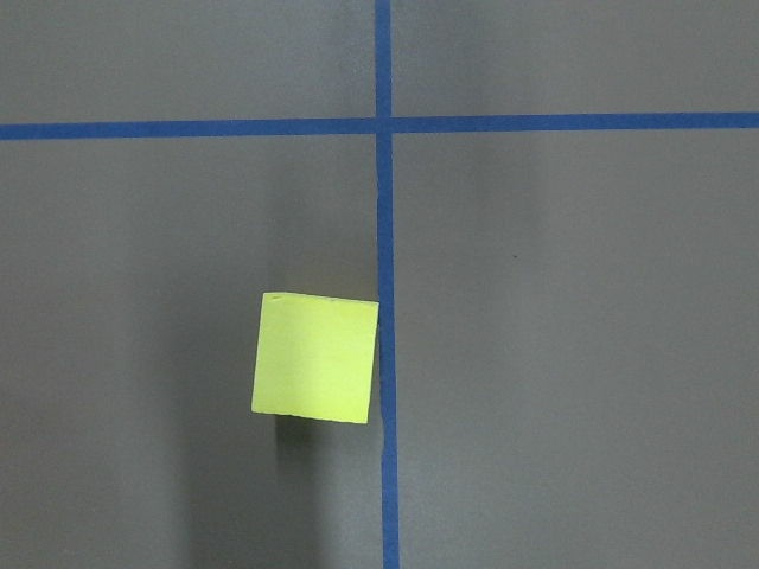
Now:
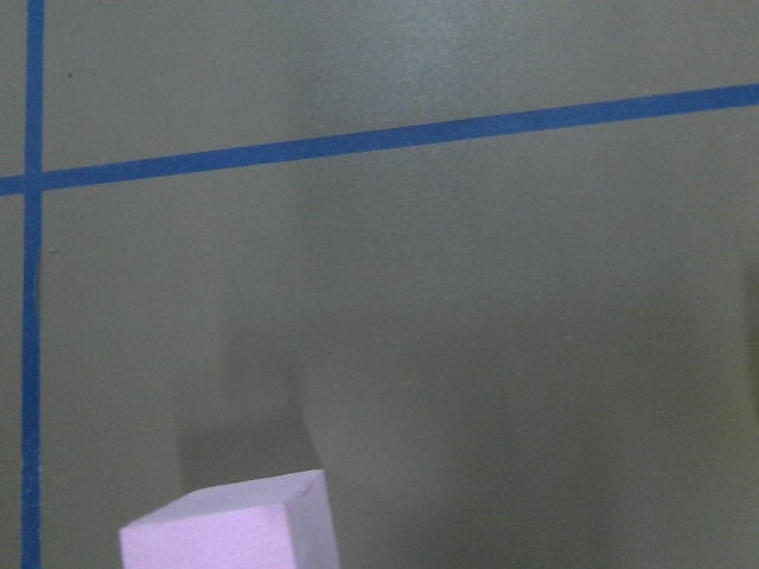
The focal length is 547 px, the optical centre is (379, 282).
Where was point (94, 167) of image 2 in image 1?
out of view
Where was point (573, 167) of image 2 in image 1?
[182, 168]
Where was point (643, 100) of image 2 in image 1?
[237, 122]
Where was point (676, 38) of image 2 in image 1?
[266, 77]
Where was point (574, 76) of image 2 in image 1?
[190, 98]
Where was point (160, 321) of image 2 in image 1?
out of view
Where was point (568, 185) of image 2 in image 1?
[177, 181]
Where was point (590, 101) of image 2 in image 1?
[199, 119]
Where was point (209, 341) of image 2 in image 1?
out of view
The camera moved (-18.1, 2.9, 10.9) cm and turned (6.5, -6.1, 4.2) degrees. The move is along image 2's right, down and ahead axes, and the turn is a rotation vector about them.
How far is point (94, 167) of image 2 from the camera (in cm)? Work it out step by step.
Same point in image 1: out of view, so can't triangulate
Depth ≈ 28.4 cm
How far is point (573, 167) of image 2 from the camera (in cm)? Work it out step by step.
Same point in image 1: (182, 168)
Lens distortion: small
Without the rotation = (182, 168) rotated by (-6.5, 6.1, -4.2) degrees = (243, 246)
Disparity in x = 243 - 573 = -330 px
Pixels from centre = 243 - 379 = -136 px
Depth = (focal length * move right - pixels from centre * move ahead) / disparity = (547 * (-18.1) - (-136) * 10.9) / (-330) = (-9900.7 - (-1482.4)) / (-330) = -8418.3 / (-330) = 25.5 cm
